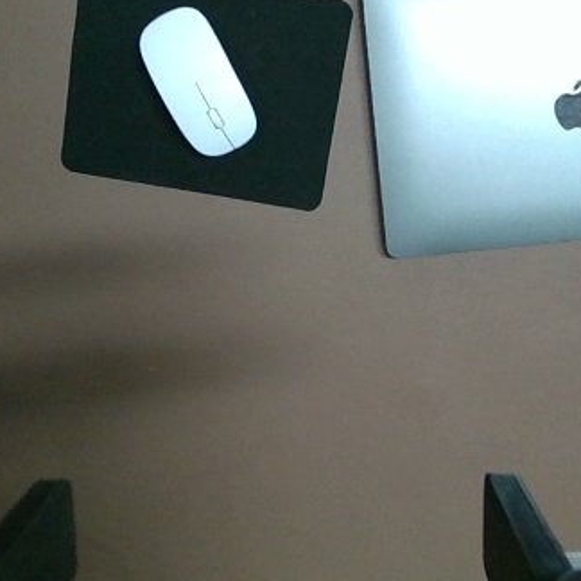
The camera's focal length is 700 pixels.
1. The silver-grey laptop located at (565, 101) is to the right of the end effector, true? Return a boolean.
True
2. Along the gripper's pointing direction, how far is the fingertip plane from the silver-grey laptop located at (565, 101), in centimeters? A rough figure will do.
38
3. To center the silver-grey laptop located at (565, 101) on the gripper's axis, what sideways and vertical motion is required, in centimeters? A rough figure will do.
right: 19, up: 13
